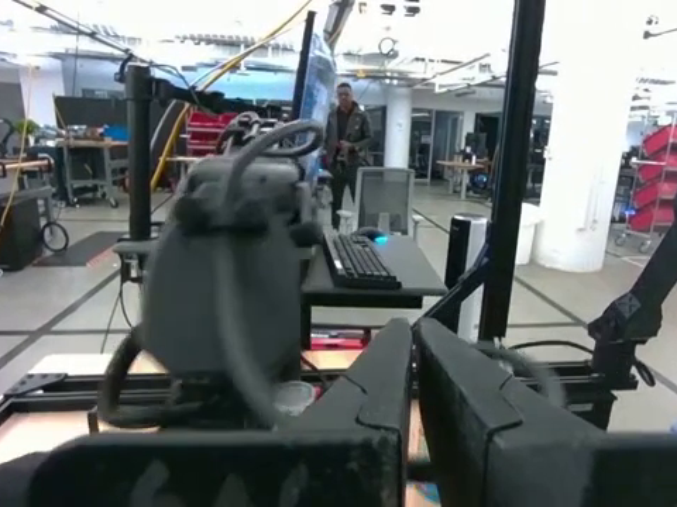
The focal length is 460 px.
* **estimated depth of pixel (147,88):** 1.05 m
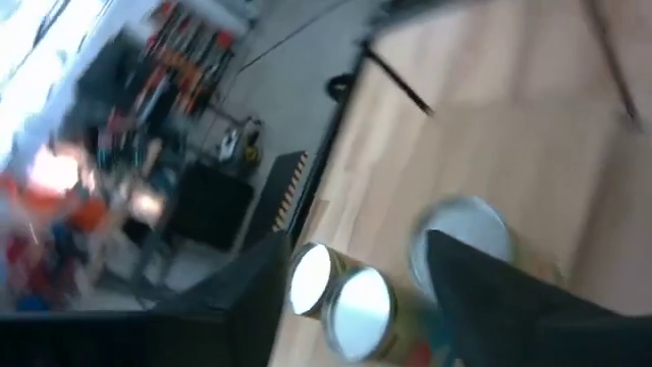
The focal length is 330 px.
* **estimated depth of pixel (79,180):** 3.01 m
